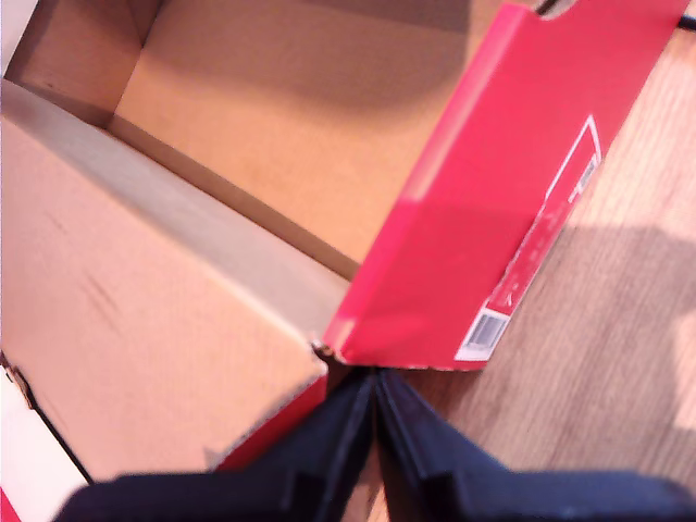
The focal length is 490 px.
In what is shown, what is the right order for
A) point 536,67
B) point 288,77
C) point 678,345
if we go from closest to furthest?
point 536,67, point 678,345, point 288,77

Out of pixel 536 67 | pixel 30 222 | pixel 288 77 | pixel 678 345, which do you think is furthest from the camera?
pixel 288 77

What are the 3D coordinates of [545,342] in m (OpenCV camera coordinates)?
(0.071, 0.027, 0.188)

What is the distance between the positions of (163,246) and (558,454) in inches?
5.98

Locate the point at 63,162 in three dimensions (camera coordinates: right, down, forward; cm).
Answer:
(-10.7, -3.9, 17.8)

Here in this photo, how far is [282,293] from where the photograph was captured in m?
0.13

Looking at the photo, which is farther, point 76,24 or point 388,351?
point 76,24

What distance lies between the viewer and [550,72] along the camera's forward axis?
11.6 cm

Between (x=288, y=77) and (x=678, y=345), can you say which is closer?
(x=678, y=345)

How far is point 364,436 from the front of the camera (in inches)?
4.26

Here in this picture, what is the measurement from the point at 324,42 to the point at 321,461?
0.816 ft

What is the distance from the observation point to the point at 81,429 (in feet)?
0.86

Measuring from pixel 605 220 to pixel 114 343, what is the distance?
190mm

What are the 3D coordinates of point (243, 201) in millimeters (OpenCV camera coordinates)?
(-67, -40, 282)

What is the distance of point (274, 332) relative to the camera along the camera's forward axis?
0.11 m

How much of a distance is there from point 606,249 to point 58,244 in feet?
0.71

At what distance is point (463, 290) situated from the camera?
139 millimetres

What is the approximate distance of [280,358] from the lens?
11.4 cm

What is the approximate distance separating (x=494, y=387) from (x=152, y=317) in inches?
5.05

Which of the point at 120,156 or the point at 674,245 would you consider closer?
the point at 674,245

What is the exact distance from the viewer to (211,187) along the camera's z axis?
0.30 m

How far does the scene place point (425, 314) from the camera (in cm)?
12.8

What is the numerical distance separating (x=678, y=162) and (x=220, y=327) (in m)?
0.17
